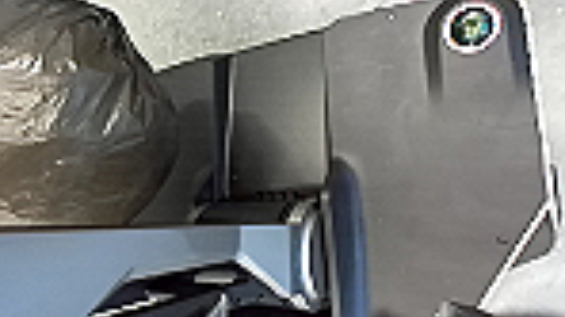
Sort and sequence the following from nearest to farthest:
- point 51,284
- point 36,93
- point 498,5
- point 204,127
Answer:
point 51,284 → point 36,93 → point 498,5 → point 204,127

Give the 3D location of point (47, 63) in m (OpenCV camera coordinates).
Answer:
(-0.194, -0.079, 0.285)

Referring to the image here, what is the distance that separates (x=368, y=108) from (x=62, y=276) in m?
0.347

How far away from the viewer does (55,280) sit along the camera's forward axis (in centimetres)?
18.4

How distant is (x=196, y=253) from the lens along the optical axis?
0.858 ft

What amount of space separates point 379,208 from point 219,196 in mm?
251

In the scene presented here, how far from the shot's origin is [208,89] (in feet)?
1.806

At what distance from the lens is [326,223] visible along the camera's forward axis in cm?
40.1

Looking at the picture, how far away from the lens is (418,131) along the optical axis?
397 millimetres

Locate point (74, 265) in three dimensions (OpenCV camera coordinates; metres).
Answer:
(-0.115, 0.059, 0.192)

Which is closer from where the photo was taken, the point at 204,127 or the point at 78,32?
the point at 78,32

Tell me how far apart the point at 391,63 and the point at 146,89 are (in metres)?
0.281

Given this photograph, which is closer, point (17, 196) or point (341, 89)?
point (17, 196)

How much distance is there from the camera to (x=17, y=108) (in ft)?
0.928

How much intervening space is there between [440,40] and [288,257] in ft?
0.973

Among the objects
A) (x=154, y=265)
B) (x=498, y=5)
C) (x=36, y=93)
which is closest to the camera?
(x=154, y=265)

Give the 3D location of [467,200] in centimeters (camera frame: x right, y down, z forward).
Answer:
(20.0, 4.5, 37.1)

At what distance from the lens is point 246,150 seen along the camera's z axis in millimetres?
545

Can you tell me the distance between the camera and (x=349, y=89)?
17.13 inches

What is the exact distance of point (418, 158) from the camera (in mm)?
395

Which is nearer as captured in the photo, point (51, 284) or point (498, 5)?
point (51, 284)

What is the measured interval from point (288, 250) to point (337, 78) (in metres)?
0.225

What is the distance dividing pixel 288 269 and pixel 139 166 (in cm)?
18.9
